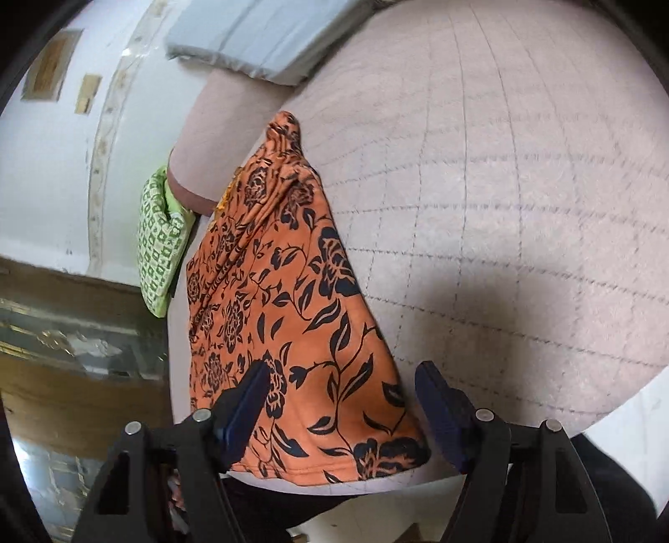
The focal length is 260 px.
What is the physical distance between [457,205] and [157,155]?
111.7cm

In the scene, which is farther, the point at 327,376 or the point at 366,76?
the point at 366,76

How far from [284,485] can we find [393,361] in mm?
202

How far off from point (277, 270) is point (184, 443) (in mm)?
219

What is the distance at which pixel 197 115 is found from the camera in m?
0.490

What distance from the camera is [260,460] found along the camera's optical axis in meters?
0.233

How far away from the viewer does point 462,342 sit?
116mm

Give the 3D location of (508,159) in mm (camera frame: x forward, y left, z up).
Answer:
(106, -94, 75)

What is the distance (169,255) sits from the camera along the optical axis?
720 millimetres

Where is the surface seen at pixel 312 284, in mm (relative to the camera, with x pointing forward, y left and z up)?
(211, 21, 8)

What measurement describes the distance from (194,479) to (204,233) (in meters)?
0.761

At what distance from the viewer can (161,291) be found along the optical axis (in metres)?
0.817

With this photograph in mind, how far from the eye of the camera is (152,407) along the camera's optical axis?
3.191 ft

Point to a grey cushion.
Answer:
(259, 37)

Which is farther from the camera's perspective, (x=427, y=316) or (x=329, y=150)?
(x=329, y=150)

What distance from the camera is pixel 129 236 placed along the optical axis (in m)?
0.998

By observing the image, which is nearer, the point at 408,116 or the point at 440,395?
the point at 440,395

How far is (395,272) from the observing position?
0.511ft
